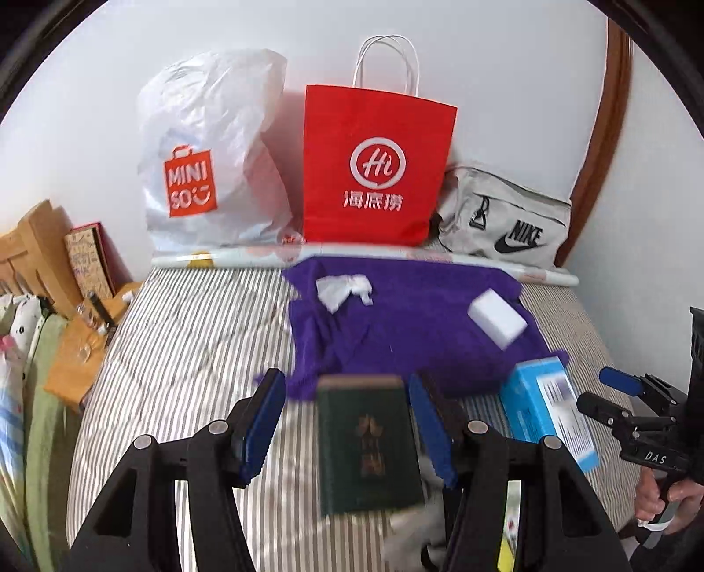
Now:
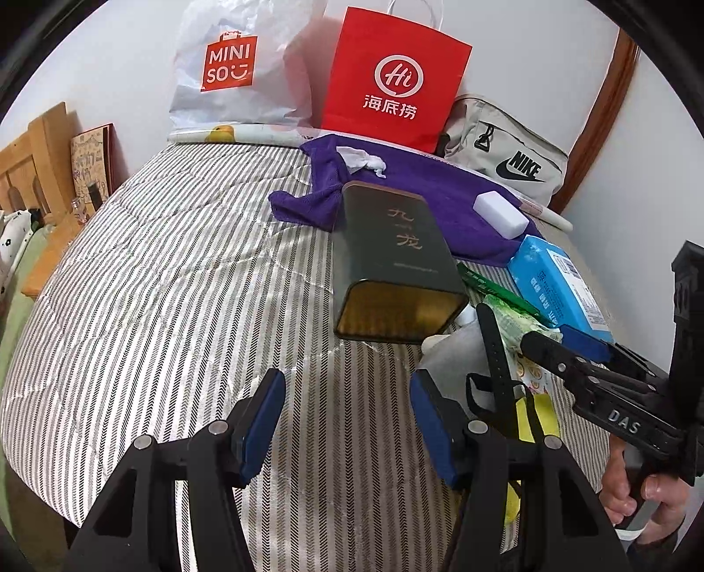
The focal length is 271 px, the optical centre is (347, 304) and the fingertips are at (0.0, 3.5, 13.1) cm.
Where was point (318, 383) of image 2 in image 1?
[311, 560]
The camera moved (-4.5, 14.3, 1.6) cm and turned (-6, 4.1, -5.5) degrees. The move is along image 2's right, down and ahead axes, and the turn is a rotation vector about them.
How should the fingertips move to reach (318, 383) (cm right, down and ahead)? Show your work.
In image 1: (311, 560)
Lens distortion: too large to triangulate
Depth ≈ 16.8 cm
Right of the camera ≈ -1.9 cm
Down from the camera ≈ 5.1 cm
From the fingertips = (right, down, depth) − fingertips = (-1.9, 5.1, 16.8) − (0.0, 3.5, 13.1) = (-1.9, 1.6, 3.7) cm
Between the fingers? no
